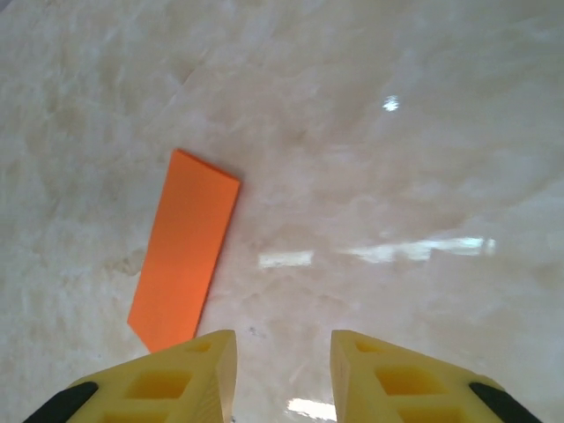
> Distance of the spot at pixel column 305, row 333 from the lens?
9.5in
> Please compute the straight-line distance between the spot at pixel column 470, row 293 and the spot at pixel column 298, row 133.
5.9in
> Answer this for the image: the spot at pixel column 53, row 409 closer to the camera than the spot at pixel column 298, row 133? Write 1 for yes and 0 for no.
1
> Quick one: depth of the spot at pixel column 529, row 22?
7.0in
> What distance is the spot at pixel column 144, row 121 from the camera at?
13.3in
> So which is further, the spot at pixel column 470, row 293 or the spot at pixel column 311, row 86?
the spot at pixel column 311, row 86
> Based on this photo, what's the distance between the spot at pixel column 144, row 121 and the spot at pixel column 53, row 409?
12.7in
